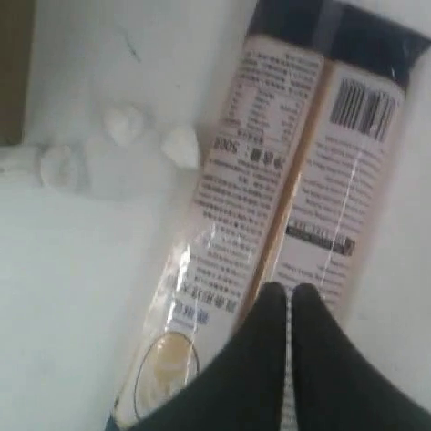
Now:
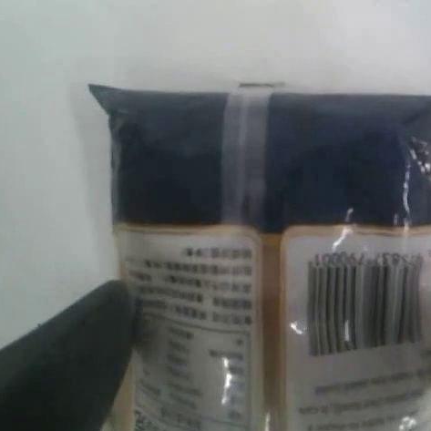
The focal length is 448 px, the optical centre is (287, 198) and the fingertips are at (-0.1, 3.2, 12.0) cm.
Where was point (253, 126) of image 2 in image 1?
[337, 9]
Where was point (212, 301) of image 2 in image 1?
[290, 82]
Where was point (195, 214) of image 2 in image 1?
[295, 38]
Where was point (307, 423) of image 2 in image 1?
[317, 152]
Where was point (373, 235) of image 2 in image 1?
[377, 79]
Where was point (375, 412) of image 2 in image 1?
[350, 160]
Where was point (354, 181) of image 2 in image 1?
[376, 51]
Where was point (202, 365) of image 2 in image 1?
[274, 112]
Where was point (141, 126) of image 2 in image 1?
out of view
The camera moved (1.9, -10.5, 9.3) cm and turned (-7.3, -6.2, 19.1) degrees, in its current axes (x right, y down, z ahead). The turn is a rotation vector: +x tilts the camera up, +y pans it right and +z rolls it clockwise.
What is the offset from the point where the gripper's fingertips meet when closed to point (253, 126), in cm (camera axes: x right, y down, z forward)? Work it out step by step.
In image 1: (337, 9)
Lens distortion: small
Without the rotation = (337, 9) rotated by (7.3, 6.2, -19.1) degrees = (311, -79)
Parallax in y = -79 - 126 = -205 px
Pixels from centre = -79 - 198 = -277 px
Depth = (focal length × move down - pixels from centre × move ahead) / parallax = (448 × (-10.5) - (-277) × 9.3) / (-205) = (-4704 - (-2576.1)) / (-205) = -2127.9 / (-205) = 10.4 cm
Right of the camera = (x - centre x) × depth / focal length = (253 - 287) × 10.4 / 448 = -0.8 cm
Down from the camera = (y - centre y) × depth / focal length = (126 - 198) × 10.4 / 448 = -1.7 cm
Offset = (right, down, depth) - fingertips = (-0.8, -1.7, 10.4) - (-0.1, 3.2, 12.0) = (-0.7, -4.9, -1.6) cm
Between the fingers? no
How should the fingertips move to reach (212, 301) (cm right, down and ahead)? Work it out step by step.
In image 1: (290, 82)
Lens distortion: small
Without the rotation = (290, 82) rotated by (7.3, 6.2, -19.1) degrees = (289, 17)
Parallax in y = 17 - 301 = -284 px
Pixels from centre = 17 - 198 = -181 px
Depth = (focal length × move down - pixels from centre × move ahead) / parallax = (448 × (-10.5) - (-181) × 9.3) / (-284) = (-4704 - (-1683.3)) / (-284) = -3020.7 / (-284) = 10.6 cm
Right of the camera = (x - centre x) × depth / focal length = (212 - 287) × 10.6 / 448 = -1.8 cm
Down from the camera = (y - centre y) × depth / focal length = (301 - 198) × 10.6 / 448 = 2.4 cm
Offset = (right, down, depth) - fingertips = (-1.8, 2.4, 10.6) - (-0.1, 3.2, 12.0) = (-1.7, -0.8, -1.4) cm
Between the fingers? maybe
